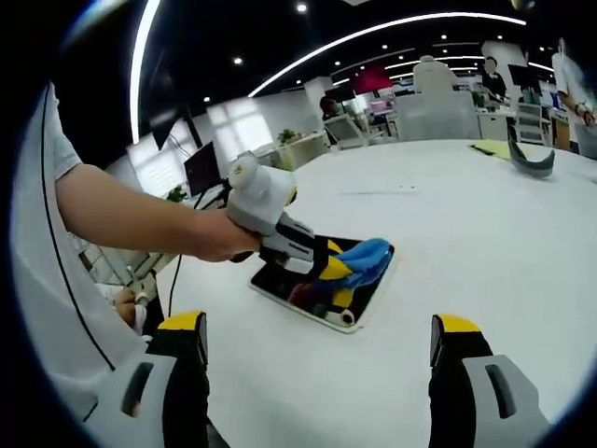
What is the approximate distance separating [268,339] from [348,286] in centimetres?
13.3

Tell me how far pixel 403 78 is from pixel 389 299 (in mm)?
7039

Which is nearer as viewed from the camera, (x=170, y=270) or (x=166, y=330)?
(x=166, y=330)

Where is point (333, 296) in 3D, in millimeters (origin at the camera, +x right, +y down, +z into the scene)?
(30, 92, 254)

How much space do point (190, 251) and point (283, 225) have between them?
126 millimetres

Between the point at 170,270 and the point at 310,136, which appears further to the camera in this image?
the point at 310,136

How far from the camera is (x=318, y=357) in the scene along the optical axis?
187 mm

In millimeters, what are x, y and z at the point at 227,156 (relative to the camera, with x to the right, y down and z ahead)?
(-2019, -1726, 4184)

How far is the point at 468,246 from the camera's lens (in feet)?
0.74

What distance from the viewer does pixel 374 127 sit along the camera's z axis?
13.818ft

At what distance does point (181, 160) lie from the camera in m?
3.44

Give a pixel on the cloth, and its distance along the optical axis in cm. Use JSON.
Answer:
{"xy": [366, 258], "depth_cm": 26.8}

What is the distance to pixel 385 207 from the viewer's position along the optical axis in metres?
0.41

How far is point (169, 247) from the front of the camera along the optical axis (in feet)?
0.61

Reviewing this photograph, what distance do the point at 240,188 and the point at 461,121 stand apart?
1060mm

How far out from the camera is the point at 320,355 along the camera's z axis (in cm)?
18.9

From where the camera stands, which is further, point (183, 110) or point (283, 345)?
point (183, 110)

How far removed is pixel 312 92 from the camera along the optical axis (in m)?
4.98
